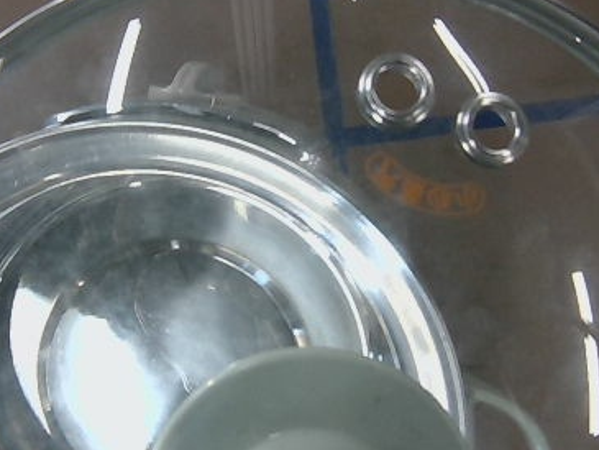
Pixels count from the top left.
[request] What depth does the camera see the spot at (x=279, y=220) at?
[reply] 25.5cm.
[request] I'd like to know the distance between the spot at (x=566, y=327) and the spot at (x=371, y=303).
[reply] 15.5cm.
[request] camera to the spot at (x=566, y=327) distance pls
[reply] 38.0cm.
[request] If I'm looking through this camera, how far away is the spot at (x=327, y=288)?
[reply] 27.0cm.
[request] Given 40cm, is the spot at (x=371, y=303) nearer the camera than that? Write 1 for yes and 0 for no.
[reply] 1
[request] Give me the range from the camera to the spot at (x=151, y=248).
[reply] 25.4cm.
